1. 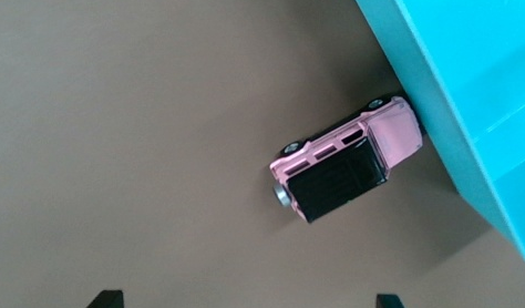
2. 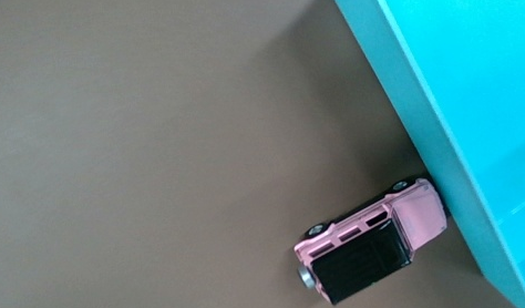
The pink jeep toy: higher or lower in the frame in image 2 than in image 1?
lower
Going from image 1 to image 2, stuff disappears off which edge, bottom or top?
bottom
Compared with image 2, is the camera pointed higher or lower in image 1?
lower
